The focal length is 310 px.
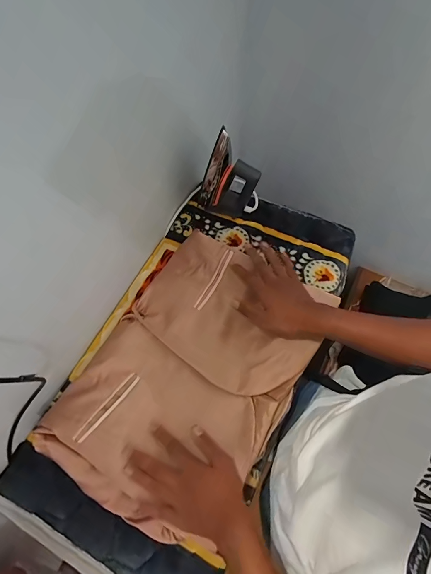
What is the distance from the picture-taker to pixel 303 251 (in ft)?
2.238

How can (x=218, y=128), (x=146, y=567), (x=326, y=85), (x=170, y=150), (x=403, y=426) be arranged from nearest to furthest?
(x=403, y=426) < (x=326, y=85) < (x=146, y=567) < (x=218, y=128) < (x=170, y=150)

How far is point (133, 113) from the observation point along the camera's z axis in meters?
0.761

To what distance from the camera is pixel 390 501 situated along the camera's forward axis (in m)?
0.244

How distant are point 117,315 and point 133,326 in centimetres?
6.5

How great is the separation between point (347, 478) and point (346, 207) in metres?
0.532

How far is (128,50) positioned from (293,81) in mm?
409

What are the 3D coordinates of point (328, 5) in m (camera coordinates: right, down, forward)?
(0.113, -0.281, 0.305)

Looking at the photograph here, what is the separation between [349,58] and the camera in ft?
1.158

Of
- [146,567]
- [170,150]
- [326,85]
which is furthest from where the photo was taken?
[170,150]

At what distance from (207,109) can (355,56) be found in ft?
1.194

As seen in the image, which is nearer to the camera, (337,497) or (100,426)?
(337,497)

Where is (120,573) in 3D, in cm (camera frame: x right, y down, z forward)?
(-15.0, 45.2, 48.4)

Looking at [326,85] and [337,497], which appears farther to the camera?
[326,85]

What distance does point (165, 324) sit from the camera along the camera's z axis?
59.7 cm

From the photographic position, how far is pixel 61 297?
505 millimetres

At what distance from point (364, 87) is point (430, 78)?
8.0 cm

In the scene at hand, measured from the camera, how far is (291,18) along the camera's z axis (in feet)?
1.199

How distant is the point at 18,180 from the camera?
471 mm

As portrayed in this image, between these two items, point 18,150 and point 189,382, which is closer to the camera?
point 18,150

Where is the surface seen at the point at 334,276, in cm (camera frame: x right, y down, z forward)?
(25.5, -2.2, 66.0)

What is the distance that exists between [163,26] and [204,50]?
0.104 metres

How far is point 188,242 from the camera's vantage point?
65.6 cm
